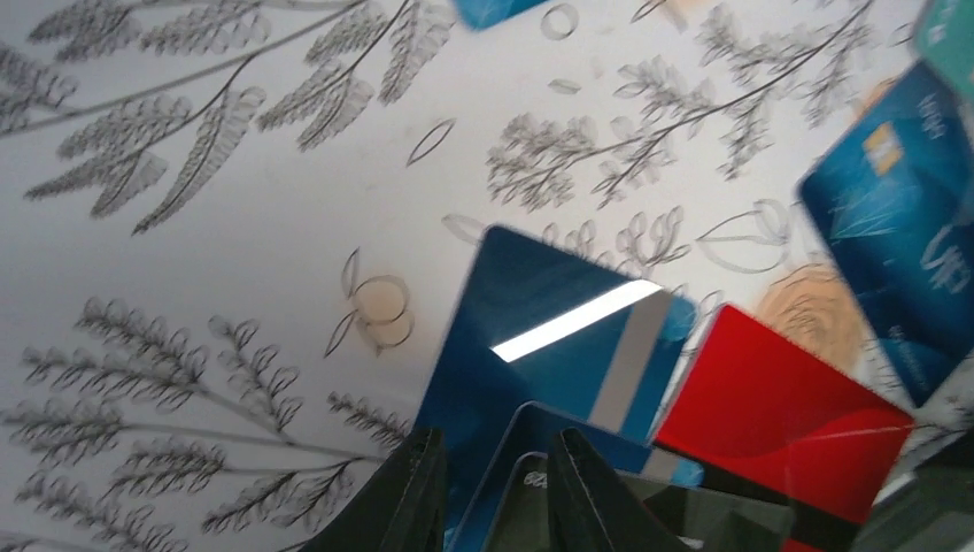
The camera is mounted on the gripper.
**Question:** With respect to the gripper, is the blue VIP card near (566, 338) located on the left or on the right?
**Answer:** Right, as far as I can tell.

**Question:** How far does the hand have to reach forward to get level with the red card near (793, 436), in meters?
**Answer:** Looks like 0.029 meters.

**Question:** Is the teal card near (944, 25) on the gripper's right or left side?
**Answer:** That's right.

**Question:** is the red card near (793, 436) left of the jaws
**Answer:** no

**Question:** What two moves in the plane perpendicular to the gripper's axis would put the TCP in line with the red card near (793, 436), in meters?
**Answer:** Go 0.078 meters right and 0.022 meters down.

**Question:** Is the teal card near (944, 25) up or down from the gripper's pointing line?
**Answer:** Shift up.

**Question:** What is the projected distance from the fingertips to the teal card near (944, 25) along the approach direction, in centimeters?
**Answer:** 6.4 centimeters in the pointing direction.

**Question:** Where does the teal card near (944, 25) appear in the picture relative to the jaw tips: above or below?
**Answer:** The teal card near (944, 25) appears above the jaw tips in the picture.

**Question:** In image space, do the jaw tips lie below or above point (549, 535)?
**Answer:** In the image, the jaw tips are above point (549, 535).

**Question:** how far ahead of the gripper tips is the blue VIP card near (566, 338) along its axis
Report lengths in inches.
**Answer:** 0.7 inches ahead.

